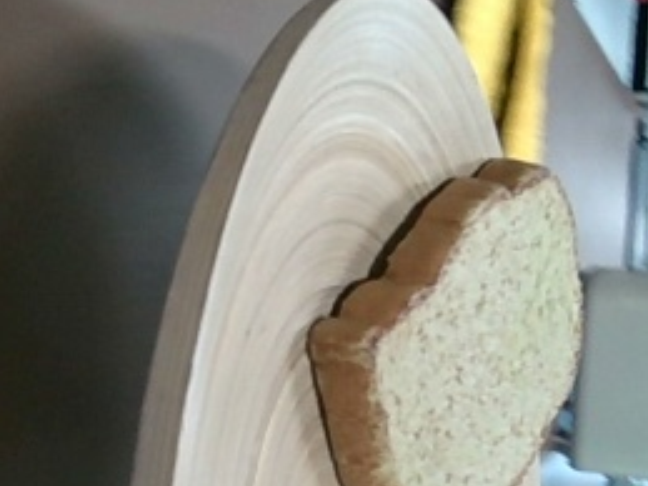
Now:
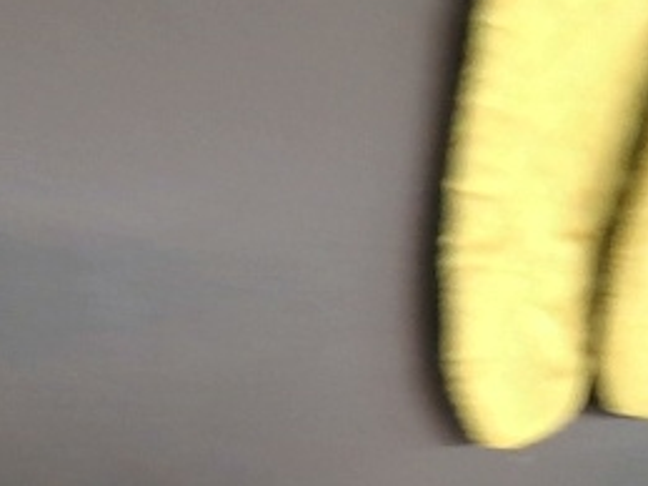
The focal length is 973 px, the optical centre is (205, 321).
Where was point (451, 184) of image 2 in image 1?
hidden
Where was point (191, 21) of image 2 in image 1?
out of view
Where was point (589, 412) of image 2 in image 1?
hidden
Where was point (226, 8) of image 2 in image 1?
out of view
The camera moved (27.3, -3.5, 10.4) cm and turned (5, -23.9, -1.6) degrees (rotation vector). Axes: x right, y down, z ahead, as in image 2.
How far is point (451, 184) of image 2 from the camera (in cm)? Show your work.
Match in image 1: hidden, so can't triangulate
Estimated depth ≈ 36.3 cm
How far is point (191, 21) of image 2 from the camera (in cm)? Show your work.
Match in image 1: out of view, so can't triangulate
Estimated depth ≈ 29.8 cm
